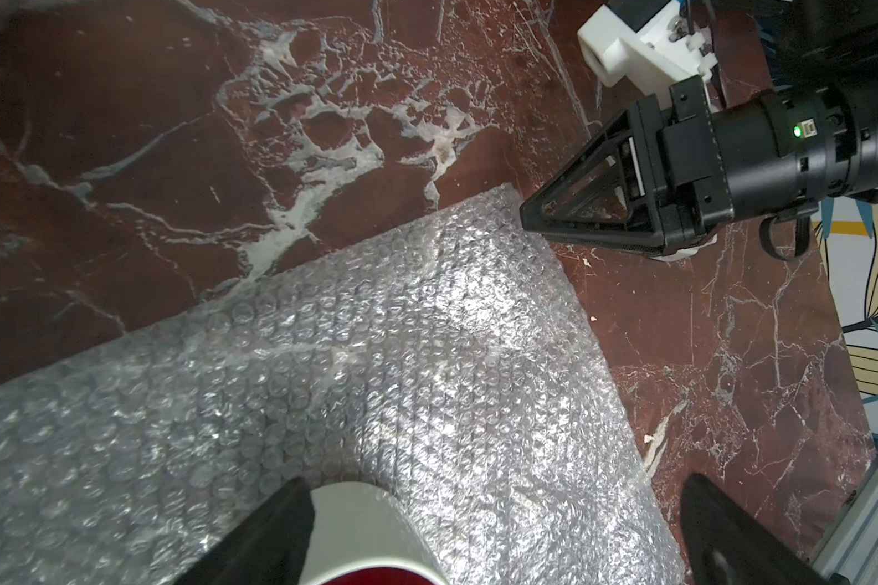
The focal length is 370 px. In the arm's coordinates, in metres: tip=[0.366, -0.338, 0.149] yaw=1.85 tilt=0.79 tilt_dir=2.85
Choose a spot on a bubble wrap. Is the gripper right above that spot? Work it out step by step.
Bubble wrap: at (406, 367)
Going straight down, the gripper lands at: (383, 414)
Error right in the picture ~ 0.011 m
Error up in the picture ~ 0.024 m
Picture right, in the arm's axes = (cos(yaw), sin(yaw)) = (cos(1.85), sin(1.85)) = (-0.276, 0.961)
Picture up, in the arm's axes = (-sin(yaw), cos(yaw)) = (-0.961, -0.276)
Move = error right * picture right + error up * picture up = 0.011 * (-0.276, 0.961) + 0.024 * (-0.961, -0.276) = (-0.026, 0.004) m
New position = tip + move = (0.366, -0.338) + (-0.026, 0.004) = (0.340, -0.334) m
Distance to move = sqrt((-0.026)**2 + 0.004**2) = 0.026 m
Lined up (within 0.02 m)? 0.026 >= 0.02, so no
